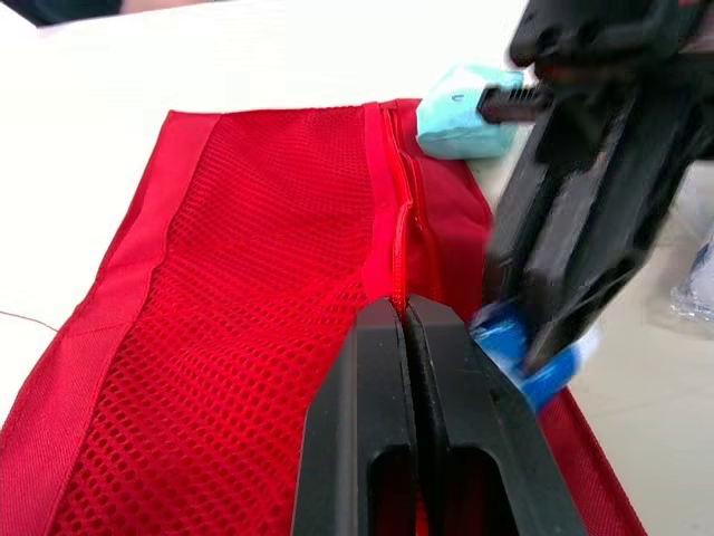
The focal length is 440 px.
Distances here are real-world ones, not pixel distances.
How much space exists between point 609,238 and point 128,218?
0.681 ft

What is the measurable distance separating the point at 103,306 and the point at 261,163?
0.335ft

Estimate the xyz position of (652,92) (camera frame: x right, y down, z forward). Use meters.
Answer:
(0.069, -0.042, 0.102)

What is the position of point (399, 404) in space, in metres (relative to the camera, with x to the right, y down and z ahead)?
(0.006, 0.020, 0.062)

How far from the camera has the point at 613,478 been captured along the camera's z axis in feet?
0.398

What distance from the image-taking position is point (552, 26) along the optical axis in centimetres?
10.8

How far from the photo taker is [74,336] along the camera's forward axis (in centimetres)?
16.4

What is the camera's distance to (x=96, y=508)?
0.110m

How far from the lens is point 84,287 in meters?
0.199

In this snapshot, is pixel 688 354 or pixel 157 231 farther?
pixel 157 231

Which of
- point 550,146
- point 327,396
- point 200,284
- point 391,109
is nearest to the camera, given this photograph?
point 327,396

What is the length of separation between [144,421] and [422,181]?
13.4 cm

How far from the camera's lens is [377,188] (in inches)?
7.50

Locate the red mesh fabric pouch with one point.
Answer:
[258, 279]

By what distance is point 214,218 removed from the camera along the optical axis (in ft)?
0.653

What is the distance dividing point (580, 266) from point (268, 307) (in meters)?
0.100

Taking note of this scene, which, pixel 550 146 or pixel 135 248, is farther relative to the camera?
pixel 135 248

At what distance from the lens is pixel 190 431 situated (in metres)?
0.122
